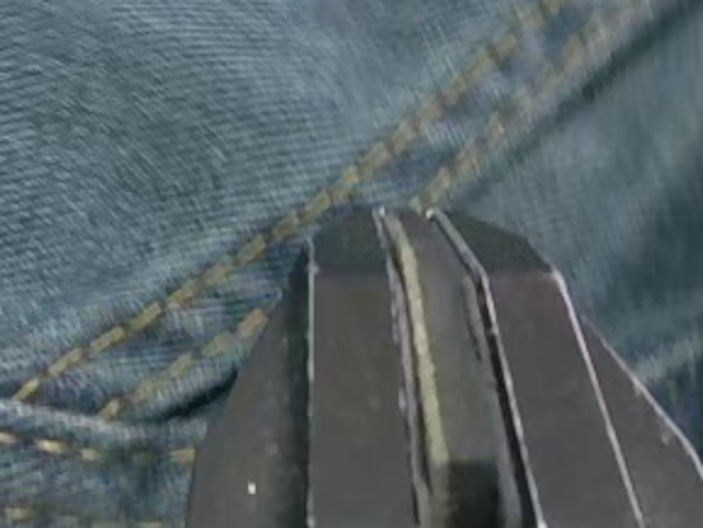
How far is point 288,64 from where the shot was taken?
0.108 meters

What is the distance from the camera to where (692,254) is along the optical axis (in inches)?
4.19

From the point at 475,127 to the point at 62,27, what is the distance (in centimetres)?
4.7

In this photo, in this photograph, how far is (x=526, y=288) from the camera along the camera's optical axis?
2.83 inches

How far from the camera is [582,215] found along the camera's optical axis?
0.107 m

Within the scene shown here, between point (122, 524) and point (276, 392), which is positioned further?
point (122, 524)

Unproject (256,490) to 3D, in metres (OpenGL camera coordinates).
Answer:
(-0.006, -0.014, -0.060)

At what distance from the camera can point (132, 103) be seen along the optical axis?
0.340 feet

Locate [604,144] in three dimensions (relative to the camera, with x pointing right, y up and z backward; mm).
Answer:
(29, 14, -111)

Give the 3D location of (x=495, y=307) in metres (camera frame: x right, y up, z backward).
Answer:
(0.010, -0.003, -0.070)

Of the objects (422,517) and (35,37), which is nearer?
(422,517)

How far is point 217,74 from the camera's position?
0.106 m

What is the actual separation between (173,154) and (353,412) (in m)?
0.050

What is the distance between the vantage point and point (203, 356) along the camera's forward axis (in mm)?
98

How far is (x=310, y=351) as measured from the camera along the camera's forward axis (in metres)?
0.067

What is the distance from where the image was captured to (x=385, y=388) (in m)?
0.064

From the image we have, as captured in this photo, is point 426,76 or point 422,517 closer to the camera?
point 422,517

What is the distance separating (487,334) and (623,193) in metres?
0.047

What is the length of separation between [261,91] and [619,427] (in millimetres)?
59

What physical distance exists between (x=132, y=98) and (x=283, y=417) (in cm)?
5.2
